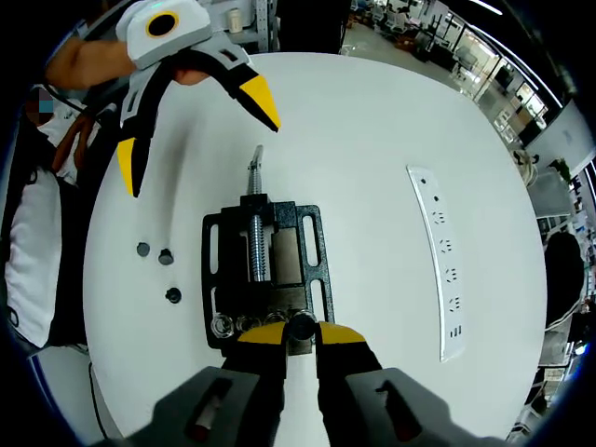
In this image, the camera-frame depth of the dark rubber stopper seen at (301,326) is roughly 12 cm.
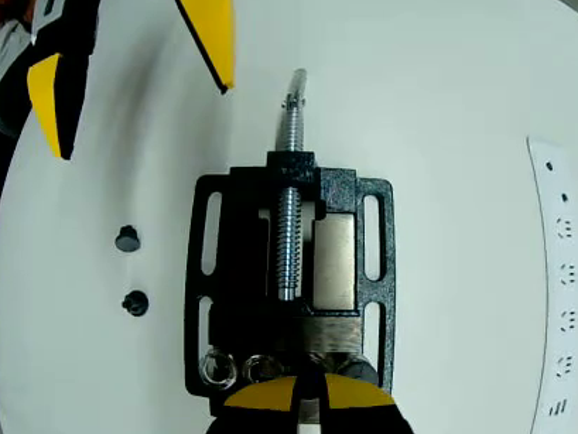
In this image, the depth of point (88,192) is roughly 22 cm.
